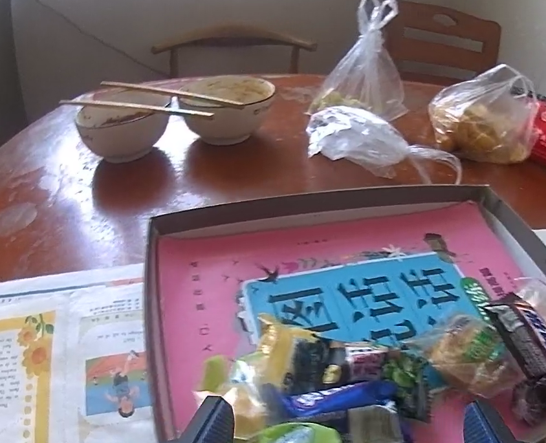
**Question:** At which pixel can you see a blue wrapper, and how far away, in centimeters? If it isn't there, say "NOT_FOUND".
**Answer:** (341,399), 16.6cm

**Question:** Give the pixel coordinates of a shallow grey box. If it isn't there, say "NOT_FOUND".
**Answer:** (309,205)

